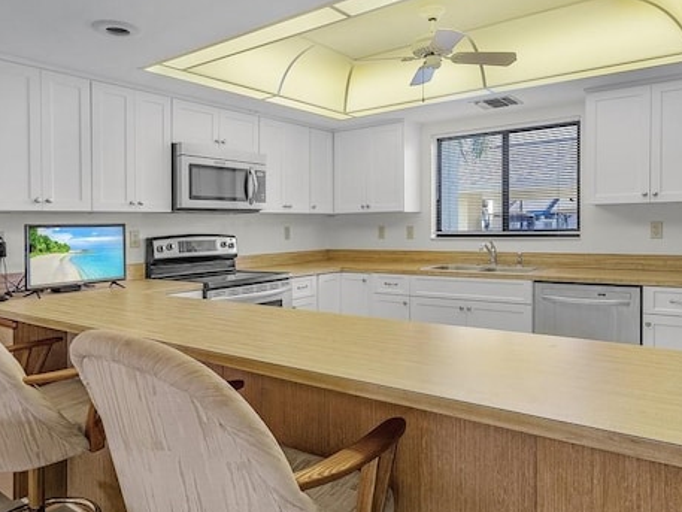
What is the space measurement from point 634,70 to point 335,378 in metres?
3.00

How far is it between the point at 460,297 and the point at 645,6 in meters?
2.22

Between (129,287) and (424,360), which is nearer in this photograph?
(424,360)

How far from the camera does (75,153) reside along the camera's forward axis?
312 centimetres

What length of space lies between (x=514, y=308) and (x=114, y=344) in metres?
3.16

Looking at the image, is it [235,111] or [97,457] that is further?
[235,111]

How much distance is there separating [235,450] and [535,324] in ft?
10.1

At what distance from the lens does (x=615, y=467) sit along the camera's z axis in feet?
3.32

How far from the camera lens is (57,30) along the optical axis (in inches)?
94.4

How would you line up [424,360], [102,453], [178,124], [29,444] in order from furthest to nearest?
[178,124]
[102,453]
[29,444]
[424,360]

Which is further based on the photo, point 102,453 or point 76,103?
point 76,103

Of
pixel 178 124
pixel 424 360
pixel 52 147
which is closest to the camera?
pixel 424 360

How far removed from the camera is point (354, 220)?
5.32 metres

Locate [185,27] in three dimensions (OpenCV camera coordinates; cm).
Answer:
(-71, -105, 236)

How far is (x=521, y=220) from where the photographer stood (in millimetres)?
4332

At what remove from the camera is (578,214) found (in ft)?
13.2

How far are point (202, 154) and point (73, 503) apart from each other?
91.3 inches

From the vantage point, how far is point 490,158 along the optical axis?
4.50 meters

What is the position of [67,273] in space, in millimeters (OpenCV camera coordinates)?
(-1668, 105, 3242)

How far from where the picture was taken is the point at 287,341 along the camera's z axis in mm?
1543

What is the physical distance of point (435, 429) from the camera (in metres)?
1.29

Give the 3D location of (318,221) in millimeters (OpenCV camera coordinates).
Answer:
(-229, -361, 5389)

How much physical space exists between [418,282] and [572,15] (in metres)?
2.16
